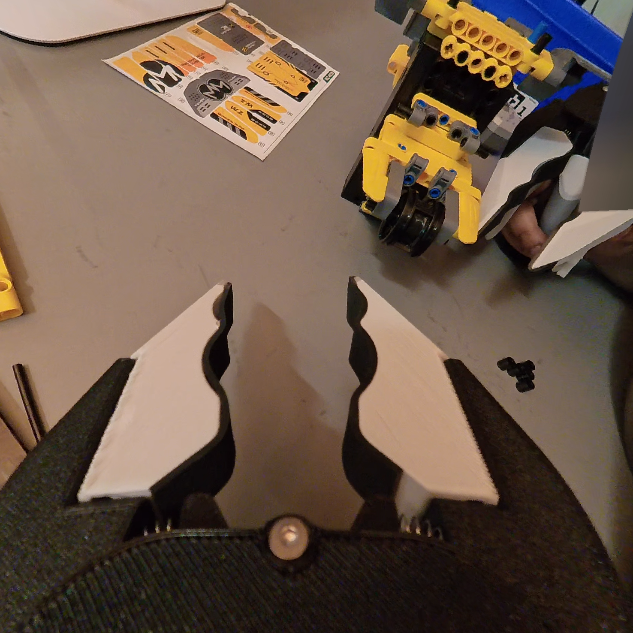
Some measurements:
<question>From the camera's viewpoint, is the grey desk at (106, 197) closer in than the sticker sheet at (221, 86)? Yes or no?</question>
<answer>Yes.</answer>
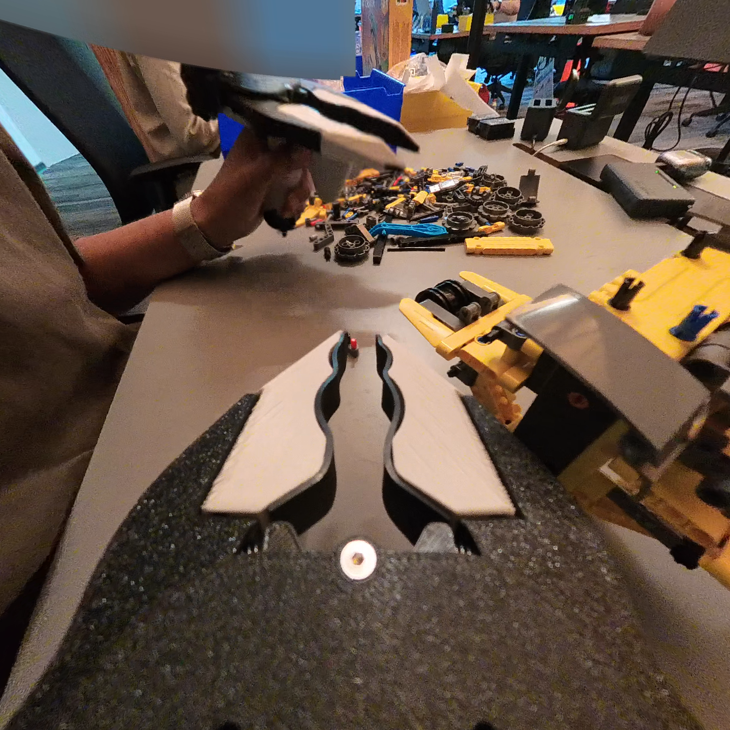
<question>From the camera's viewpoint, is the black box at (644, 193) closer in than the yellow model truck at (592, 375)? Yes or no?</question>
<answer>No.</answer>
